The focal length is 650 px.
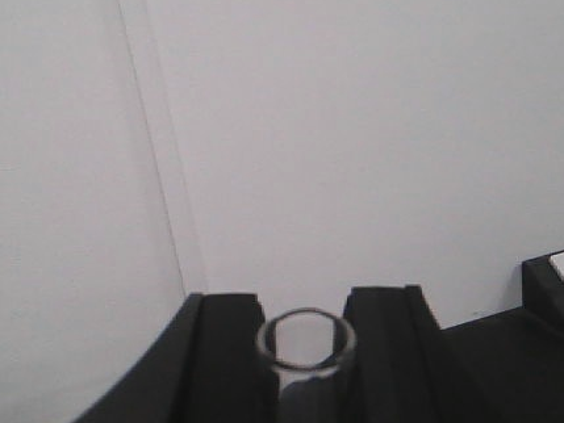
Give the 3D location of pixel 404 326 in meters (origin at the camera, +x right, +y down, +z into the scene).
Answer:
(0.021, 0.020, 0.112)

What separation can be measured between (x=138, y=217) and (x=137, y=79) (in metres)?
0.150

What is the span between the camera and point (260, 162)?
0.736m

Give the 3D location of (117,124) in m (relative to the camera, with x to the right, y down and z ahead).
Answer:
(-0.171, -0.092, 0.678)

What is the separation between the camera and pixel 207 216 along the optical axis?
2.420 ft

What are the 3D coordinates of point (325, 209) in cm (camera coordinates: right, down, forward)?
(5.3, -0.2, 77.7)

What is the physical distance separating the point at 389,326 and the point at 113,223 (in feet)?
2.065

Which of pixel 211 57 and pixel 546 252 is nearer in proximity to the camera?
pixel 211 57

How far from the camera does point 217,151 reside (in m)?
0.718

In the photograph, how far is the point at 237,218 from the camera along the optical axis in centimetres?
74.9

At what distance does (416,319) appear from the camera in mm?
112

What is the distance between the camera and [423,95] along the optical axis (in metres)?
0.768

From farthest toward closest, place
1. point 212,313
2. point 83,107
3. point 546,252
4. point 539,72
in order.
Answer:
point 546,252 > point 539,72 > point 83,107 > point 212,313

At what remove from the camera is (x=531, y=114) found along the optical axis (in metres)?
0.819

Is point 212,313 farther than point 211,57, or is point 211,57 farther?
point 211,57

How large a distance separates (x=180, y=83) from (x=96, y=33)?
9.6 centimetres

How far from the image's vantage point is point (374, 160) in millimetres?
776

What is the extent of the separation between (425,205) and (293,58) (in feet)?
0.843

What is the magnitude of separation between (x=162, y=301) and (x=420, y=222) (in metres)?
0.332

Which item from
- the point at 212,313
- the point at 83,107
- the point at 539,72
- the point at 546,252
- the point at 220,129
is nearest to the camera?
the point at 212,313

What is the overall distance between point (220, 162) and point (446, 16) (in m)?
0.316

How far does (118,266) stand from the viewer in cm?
72.5
